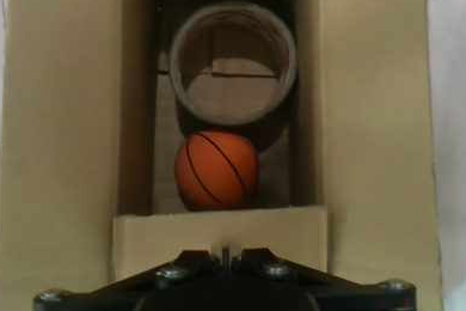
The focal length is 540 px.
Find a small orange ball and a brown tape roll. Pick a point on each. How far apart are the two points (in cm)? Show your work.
Small orange ball: pixel (218, 171), depth ≈ 35.8 cm
Brown tape roll: pixel (232, 63), depth ≈ 42.0 cm
Offset in the image plane ≈ 7.7 cm
Depth offset = 42.0 - 35.8 = 6.2 cm
Straight-line distance = √(offset in the image plane² + depth offset²) = √(7.7² + 6.2²) = 9.9 cm
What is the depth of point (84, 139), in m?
0.262
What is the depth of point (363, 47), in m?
0.270
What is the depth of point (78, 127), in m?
0.261
